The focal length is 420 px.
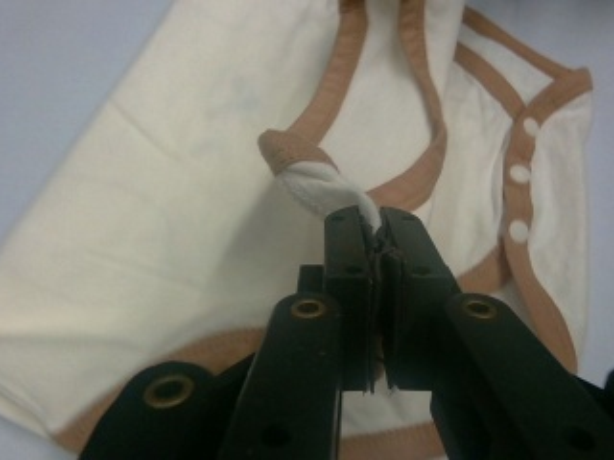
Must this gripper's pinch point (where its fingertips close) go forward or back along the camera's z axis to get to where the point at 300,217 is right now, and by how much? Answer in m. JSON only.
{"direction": "forward", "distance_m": 0.060}

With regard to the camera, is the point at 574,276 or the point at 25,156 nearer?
the point at 574,276

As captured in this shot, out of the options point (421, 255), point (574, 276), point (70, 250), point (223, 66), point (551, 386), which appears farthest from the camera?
point (223, 66)

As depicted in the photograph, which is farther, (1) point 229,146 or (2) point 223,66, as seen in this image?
(2) point 223,66

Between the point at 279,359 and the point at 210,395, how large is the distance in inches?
0.42

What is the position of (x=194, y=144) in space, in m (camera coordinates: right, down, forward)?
(-0.052, -0.039, 0.196)

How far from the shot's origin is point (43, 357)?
0.154m

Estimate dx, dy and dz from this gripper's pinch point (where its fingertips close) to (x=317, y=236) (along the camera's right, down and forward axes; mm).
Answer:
(-12, -5, 55)

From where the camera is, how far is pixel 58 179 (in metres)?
0.192

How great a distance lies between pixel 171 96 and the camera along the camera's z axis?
0.695 feet

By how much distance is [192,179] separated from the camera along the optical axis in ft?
0.612

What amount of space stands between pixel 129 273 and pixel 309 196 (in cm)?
8.3

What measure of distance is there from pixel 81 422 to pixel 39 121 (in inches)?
5.78

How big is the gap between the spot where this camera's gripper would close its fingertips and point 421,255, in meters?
0.028

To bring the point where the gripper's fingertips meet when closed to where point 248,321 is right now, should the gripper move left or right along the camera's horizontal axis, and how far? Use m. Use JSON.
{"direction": "left", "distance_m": 0.037}

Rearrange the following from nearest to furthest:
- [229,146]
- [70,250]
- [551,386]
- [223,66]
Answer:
[551,386] → [70,250] → [229,146] → [223,66]

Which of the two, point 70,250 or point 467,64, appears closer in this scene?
point 70,250

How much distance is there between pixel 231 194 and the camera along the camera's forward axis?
181mm

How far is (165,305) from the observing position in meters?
0.159

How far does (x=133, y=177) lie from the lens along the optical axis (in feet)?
0.620

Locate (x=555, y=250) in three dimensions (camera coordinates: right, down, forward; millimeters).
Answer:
(97, 8, 156)

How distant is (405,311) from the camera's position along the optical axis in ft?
0.255

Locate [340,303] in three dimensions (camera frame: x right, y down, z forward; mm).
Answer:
(7, 14, 80)

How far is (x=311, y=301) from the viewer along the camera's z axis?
76mm

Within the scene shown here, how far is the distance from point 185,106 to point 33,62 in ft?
0.314

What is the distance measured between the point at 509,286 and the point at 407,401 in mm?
57
